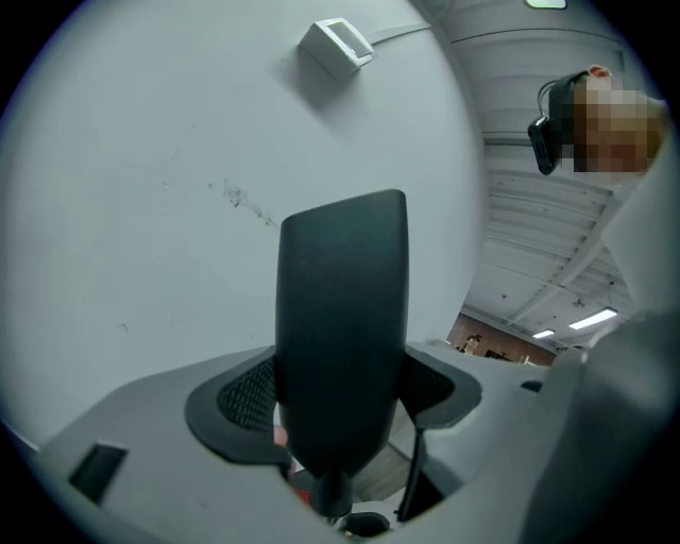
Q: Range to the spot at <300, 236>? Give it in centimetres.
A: 9.4 centimetres.
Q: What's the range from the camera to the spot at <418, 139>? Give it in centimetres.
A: 28.8 centimetres.
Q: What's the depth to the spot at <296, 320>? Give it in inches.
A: 3.6 inches.
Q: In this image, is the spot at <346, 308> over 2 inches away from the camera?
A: Yes.
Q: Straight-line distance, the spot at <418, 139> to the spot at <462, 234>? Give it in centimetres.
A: 63.9 centimetres.
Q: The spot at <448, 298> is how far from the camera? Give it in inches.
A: 33.2 inches.
